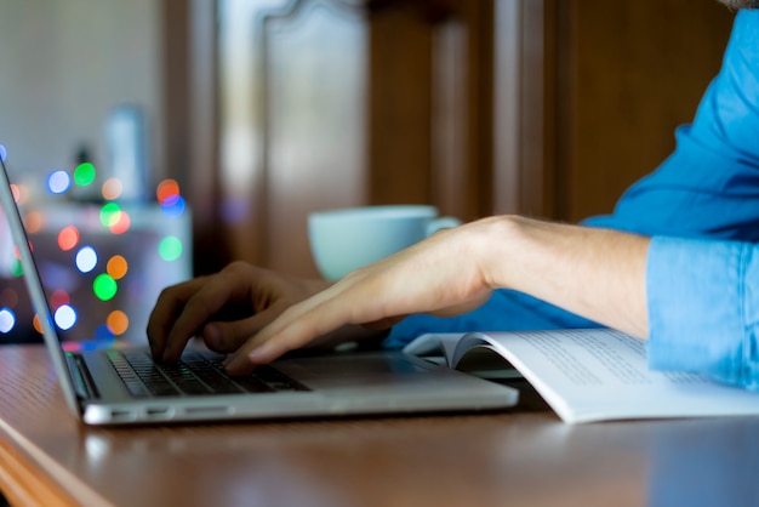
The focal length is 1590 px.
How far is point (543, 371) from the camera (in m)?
0.817
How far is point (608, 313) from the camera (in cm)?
83.7
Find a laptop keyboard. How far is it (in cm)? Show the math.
Pixel: (193, 375)
Opposite edges: (115, 370), (307, 389)
Size in the image = √((307 - 115)² + (389 - 370)²) = 193 px
Actual size ≈ 10.5 cm
Distance from the camera = focal length × actual size / size in the image = 1590 × 10.5 / 193 = 86.5 cm
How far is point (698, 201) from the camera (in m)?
1.279
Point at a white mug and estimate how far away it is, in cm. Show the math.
Pixel: (369, 234)
Opposite edges: (310, 248), (457, 218)
Size in the image = √((457 - 310)² + (248 - 218)²) = 150 px
Actual size ≈ 12.6 cm
Distance from the camera = focal length × actual size / size in the image = 1590 × 12.6 / 150 = 133.6 cm
